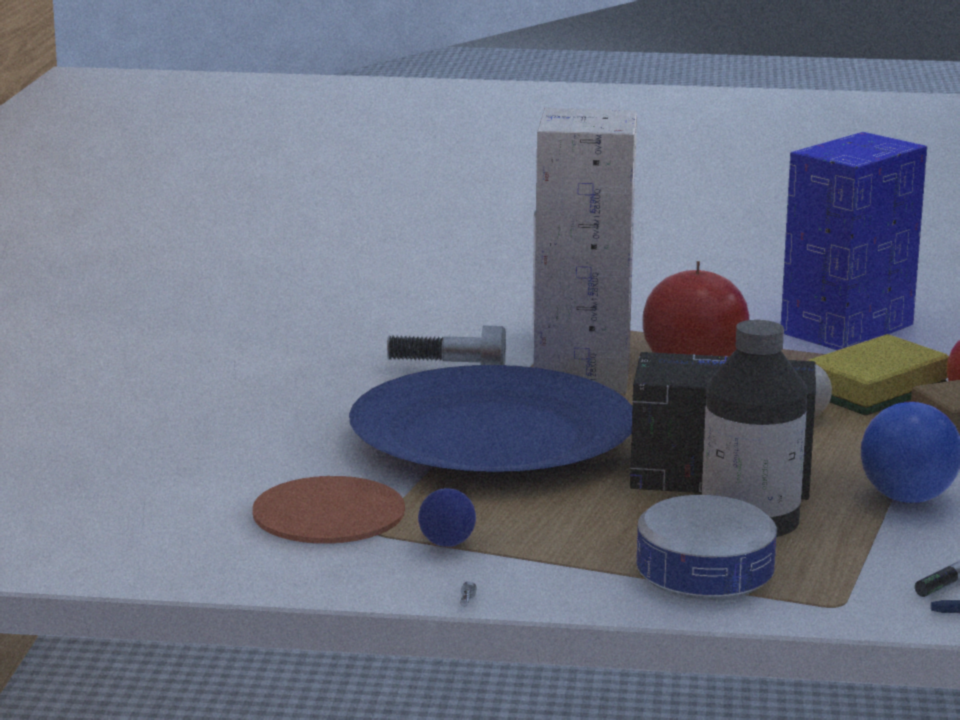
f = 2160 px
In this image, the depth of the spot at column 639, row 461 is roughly 1.45 m.
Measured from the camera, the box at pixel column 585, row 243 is 1.59 m away.
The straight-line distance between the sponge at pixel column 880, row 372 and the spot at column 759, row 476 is 0.26 m.
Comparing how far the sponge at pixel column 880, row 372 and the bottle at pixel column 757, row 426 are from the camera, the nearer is the bottle.
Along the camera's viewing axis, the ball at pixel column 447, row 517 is 1.35 m out.
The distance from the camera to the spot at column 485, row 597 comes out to 1.31 m.
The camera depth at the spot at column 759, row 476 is 1.37 m.
